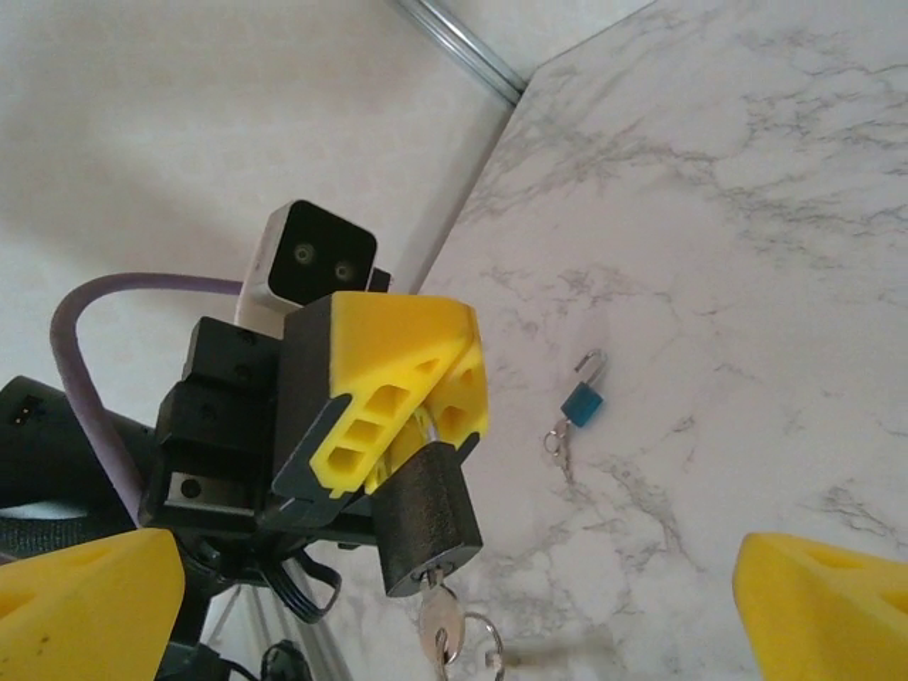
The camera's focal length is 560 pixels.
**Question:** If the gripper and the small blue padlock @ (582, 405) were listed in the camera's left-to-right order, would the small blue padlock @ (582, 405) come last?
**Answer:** yes

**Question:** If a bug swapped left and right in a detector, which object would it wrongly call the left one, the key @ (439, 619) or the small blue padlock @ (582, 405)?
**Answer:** the small blue padlock

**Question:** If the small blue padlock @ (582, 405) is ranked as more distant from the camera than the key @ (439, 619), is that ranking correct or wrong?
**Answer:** correct

